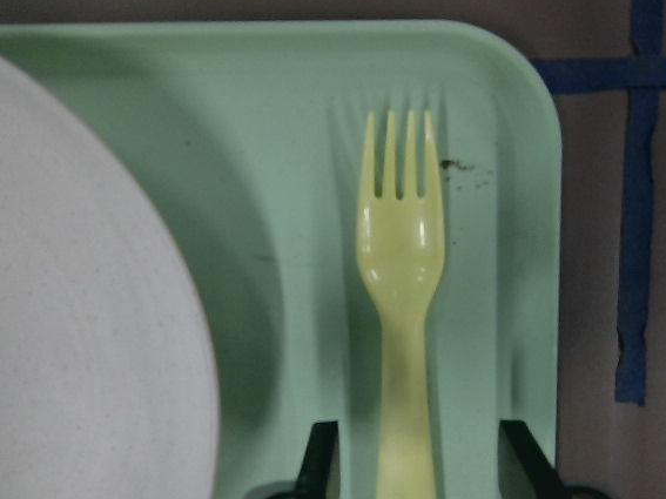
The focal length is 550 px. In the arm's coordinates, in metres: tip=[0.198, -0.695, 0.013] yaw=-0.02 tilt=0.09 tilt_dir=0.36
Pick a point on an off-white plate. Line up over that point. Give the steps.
Off-white plate: at (111, 413)
Spot straight below the gripper: (416, 445)
Gap right in the picture ≈ -0.089 m
Gap up in the picture ≈ 0.015 m
Picture right, in the arm's axes = (cos(yaw), sin(yaw)) = (cos(-0.02), sin(-0.02)) = (1.000, -0.020)
Picture up, in the arm's axes = (-sin(yaw), cos(yaw)) = (0.020, 1.000)
Move = gap right × picture right + gap up × picture up = -0.089 × (1.000, -0.020) + 0.015 × (0.020, 1.000) = (-0.089, 0.017) m
New position = tip + move = (0.198, -0.695) + (-0.089, 0.017) = (0.109, -0.678) m
Distance to move = √((-0.089)² + 0.017²) = 0.091 m
Already lined up (within 0.02 m)? 0.091 ≥ 0.02, so no
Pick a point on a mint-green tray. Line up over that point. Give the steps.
Mint-green tray: at (236, 120)
Spot straight below the gripper: (416, 445)
Gap right in the picture ≈ -0.049 m
Gap up in the picture ≈ 0.098 m
Picture right, in the arm's axes = (cos(yaw), sin(yaw)) = (cos(-0.02), sin(-0.02)) = (1.000, -0.020)
Picture up, in the arm's axes = (-sin(yaw), cos(yaw)) = (0.020, 1.000)
Move = gap right × picture right + gap up × picture up = -0.049 × (1.000, -0.020) + 0.098 × (0.020, 1.000) = (-0.047, 0.099) m
New position = tip + move = (0.198, -0.695) + (-0.047, 0.099) = (0.151, -0.596) m
Distance to move = √((-0.047)² + 0.099²) = 0.110 m
Already lined up (within 0.02 m)? 0.110 ≥ 0.02, so no
